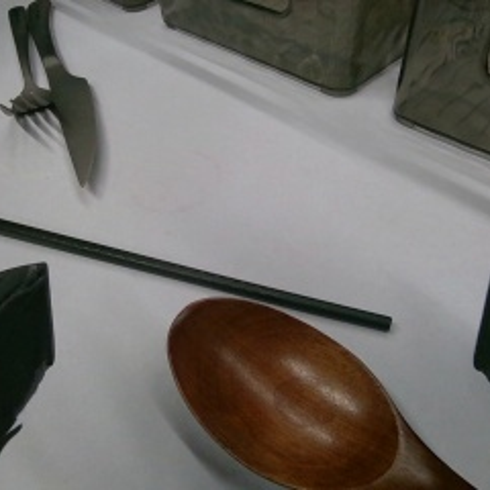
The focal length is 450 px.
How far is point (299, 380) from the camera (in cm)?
11.3
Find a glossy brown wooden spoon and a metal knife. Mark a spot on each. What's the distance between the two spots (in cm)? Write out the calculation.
Glossy brown wooden spoon: at (286, 399), depth ~ 11.1 cm
Metal knife: at (72, 107), depth ~ 22.9 cm
Gap in the image plane ~ 14.3 cm
Depth gap = 22.9 - 11.1 = 11.8 cm
Distance = sqrt(gap in the image plane**2 + depth gap**2) = sqrt(14.3**2 + 11.8**2) = 18.5 cm
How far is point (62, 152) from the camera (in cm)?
21.3
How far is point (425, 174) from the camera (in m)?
0.18
